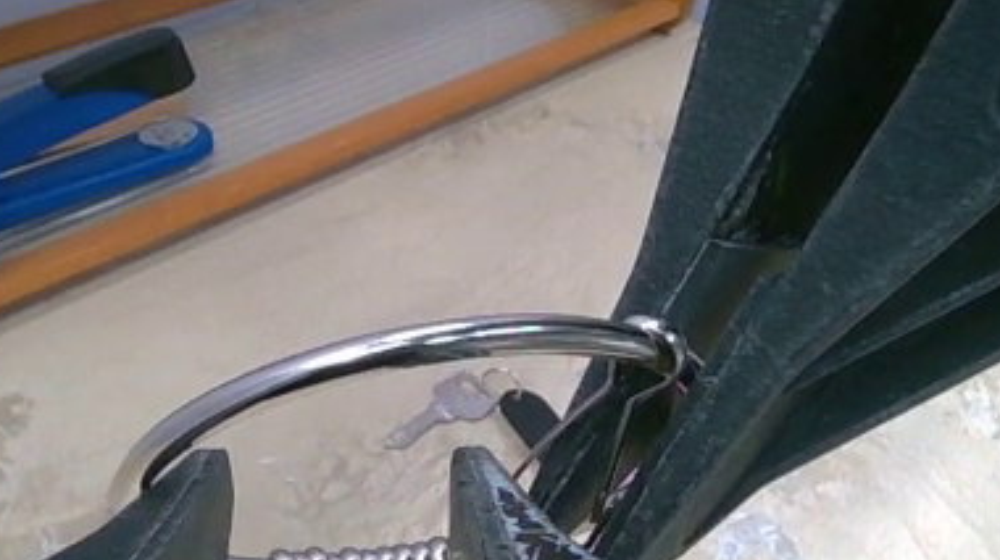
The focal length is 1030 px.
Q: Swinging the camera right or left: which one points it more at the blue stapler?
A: left
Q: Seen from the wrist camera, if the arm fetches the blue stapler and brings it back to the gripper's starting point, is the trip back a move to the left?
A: no
